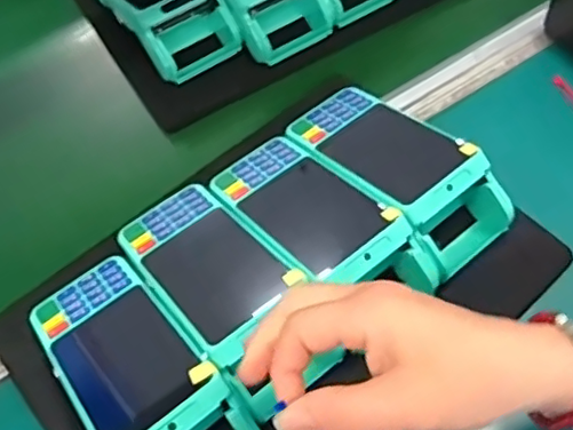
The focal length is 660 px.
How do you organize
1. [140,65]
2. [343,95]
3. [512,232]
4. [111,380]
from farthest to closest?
1. [140,65]
2. [343,95]
3. [512,232]
4. [111,380]

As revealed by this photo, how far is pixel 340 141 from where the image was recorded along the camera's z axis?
501 mm

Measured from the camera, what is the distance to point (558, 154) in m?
0.548

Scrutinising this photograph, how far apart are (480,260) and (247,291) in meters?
0.228

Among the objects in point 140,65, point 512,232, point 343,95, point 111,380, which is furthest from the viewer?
point 140,65

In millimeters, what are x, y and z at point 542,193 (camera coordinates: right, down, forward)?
(218, -18, 557)

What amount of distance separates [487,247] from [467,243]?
16mm

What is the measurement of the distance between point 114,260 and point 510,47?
38.4 cm

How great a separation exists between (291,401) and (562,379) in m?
0.114

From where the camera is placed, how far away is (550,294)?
55.9cm

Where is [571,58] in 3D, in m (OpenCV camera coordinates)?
(0.244, -0.134, 0.559)

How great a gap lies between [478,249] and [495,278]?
2.4 centimetres

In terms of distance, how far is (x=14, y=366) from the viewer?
446mm

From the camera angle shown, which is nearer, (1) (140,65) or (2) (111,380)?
(2) (111,380)

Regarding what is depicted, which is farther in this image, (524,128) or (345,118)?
(524,128)

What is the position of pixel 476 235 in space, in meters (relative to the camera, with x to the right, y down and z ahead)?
(0.135, 0.014, 0.468)

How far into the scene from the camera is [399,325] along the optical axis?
0.901 ft

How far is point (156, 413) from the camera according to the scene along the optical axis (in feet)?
1.216

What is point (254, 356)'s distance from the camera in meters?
0.308

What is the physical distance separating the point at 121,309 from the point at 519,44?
407 millimetres

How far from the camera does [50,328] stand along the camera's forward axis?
0.432 metres

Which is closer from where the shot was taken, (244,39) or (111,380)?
(111,380)

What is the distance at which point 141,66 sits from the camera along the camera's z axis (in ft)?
1.916
